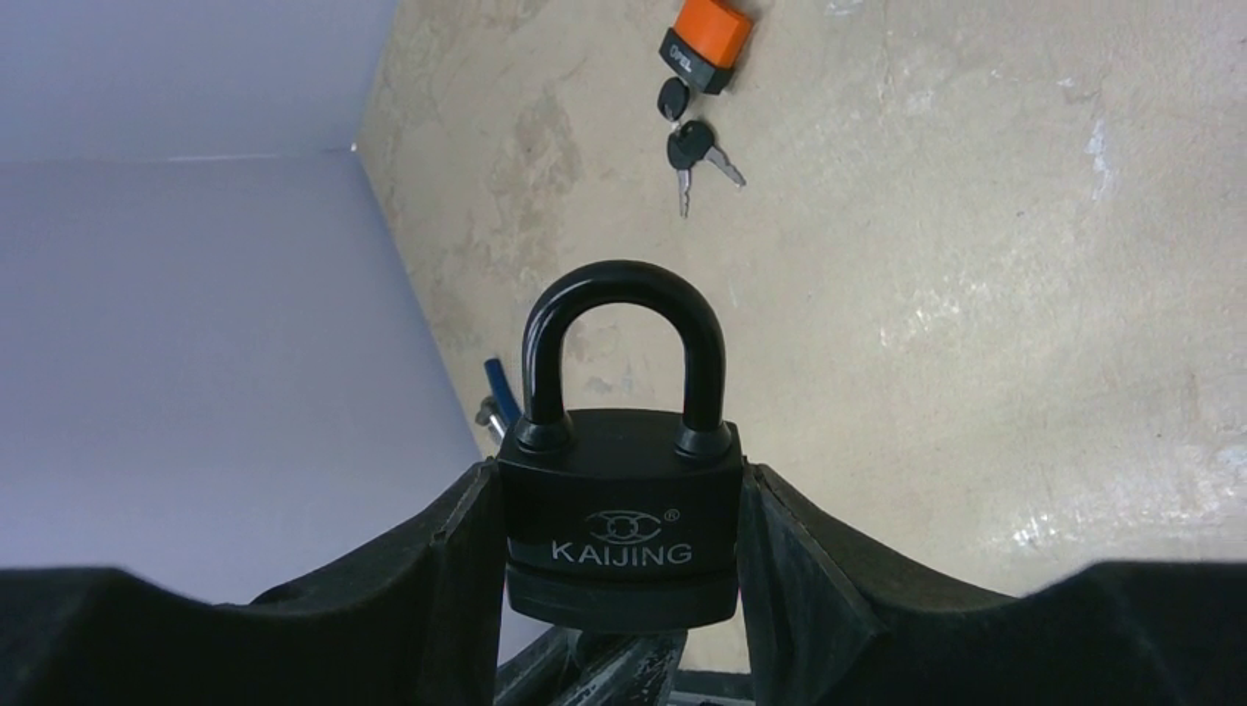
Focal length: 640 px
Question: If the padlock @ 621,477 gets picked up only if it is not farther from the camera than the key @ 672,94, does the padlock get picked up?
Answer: yes

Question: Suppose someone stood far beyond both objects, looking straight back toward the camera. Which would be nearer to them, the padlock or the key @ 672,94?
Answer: the key

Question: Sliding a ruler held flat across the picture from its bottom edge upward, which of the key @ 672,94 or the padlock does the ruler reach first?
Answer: the padlock

